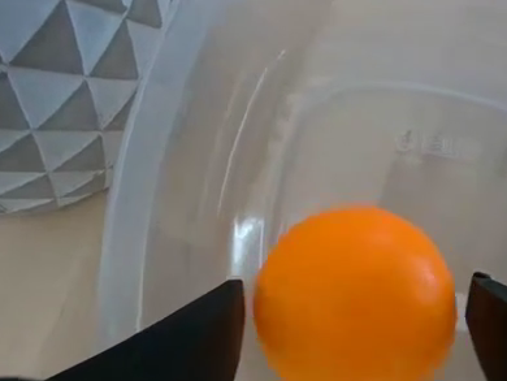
The straight-line distance between the gripper tips and the orange toy fruit at pixel (356, 307) is 0.03 m.
